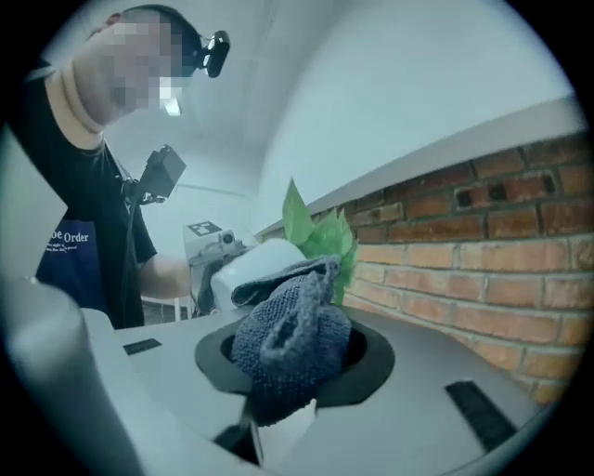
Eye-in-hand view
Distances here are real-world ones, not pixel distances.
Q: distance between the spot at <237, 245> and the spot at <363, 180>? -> 33.5 cm.
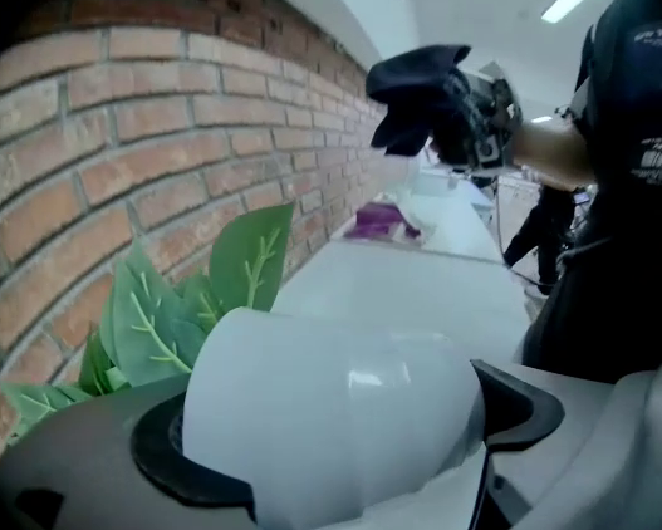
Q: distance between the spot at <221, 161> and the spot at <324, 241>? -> 44.6 cm.
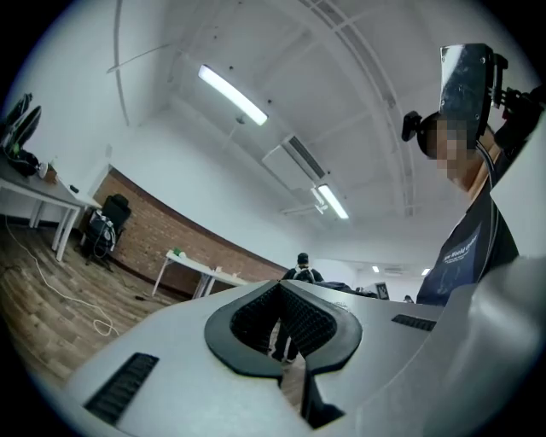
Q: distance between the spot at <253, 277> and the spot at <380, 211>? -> 390.0 cm.
